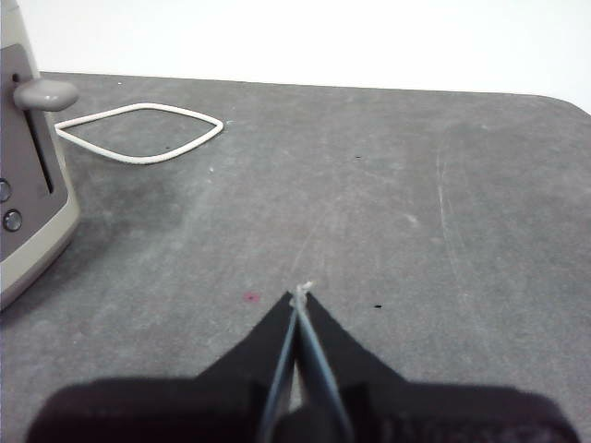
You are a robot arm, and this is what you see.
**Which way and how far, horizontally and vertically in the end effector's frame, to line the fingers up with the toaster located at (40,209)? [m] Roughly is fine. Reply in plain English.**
To center the toaster located at (40,209) on the tool axis, the gripper moves 0.17 metres to the left and 0.02 metres down.

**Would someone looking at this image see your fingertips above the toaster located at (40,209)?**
No.

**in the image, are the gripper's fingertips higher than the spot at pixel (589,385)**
Yes.

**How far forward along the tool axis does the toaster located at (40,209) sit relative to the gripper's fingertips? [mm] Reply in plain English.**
In the gripper's forward direction, the gap from the tips to the toaster located at (40,209) measures 143 millimetres.

